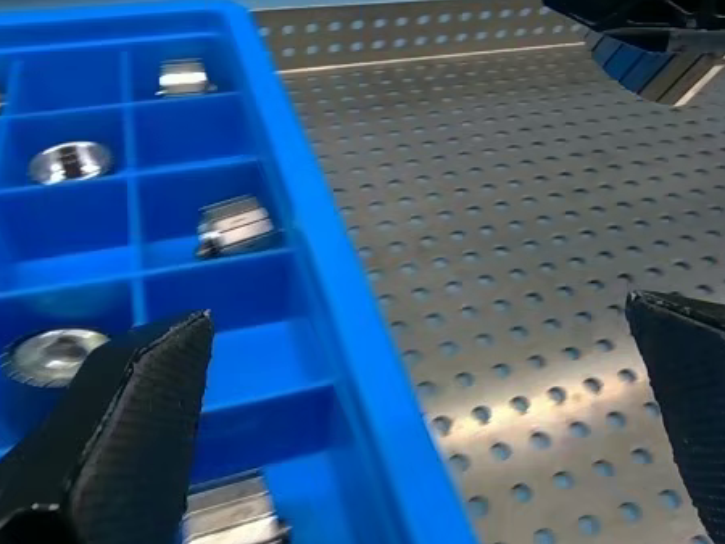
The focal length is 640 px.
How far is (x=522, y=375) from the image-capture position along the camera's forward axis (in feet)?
0.823

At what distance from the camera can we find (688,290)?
293mm

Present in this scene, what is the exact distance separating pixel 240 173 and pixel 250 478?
0.126 m

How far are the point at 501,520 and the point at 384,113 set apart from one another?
248 mm

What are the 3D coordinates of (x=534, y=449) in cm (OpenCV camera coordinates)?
(6.1, 6.3, 22.8)

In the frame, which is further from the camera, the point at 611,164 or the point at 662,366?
the point at 611,164

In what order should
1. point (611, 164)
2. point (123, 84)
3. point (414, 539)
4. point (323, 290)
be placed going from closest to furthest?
point (414, 539) < point (323, 290) < point (123, 84) < point (611, 164)

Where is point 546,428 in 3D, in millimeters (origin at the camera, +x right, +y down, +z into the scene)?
(67, 57, 235)

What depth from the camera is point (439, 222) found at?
31.2 centimetres

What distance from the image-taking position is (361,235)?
11.63 inches

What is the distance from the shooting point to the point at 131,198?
0.760ft

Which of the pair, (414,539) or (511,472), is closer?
(414,539)

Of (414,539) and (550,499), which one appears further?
(550,499)

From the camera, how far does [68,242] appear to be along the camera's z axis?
9.82 inches

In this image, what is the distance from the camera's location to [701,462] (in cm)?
8.5

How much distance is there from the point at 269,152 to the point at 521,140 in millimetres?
190

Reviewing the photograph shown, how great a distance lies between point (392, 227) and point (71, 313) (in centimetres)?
15.2

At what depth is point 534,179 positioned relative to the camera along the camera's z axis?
34.6cm

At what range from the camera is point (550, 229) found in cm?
31.7

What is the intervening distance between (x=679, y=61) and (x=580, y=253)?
170 millimetres

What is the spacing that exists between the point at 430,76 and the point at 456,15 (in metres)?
0.047

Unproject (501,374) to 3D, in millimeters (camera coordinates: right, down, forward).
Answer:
(55, 40, 253)

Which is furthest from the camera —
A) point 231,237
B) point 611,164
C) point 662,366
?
point 611,164
